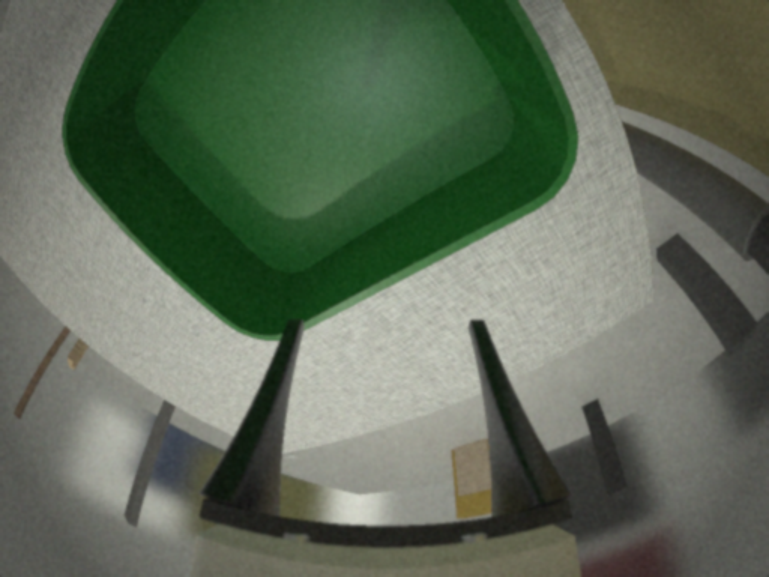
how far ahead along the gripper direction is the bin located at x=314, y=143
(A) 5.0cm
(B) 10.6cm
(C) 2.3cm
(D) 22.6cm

B

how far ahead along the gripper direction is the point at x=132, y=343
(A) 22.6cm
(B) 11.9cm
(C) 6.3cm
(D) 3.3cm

B

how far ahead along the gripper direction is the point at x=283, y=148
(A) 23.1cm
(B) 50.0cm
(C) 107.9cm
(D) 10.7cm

D

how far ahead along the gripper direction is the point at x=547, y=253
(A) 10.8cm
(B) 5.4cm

A

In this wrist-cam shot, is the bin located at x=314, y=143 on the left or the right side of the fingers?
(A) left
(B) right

A

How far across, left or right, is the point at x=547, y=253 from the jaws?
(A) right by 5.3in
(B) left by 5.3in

A

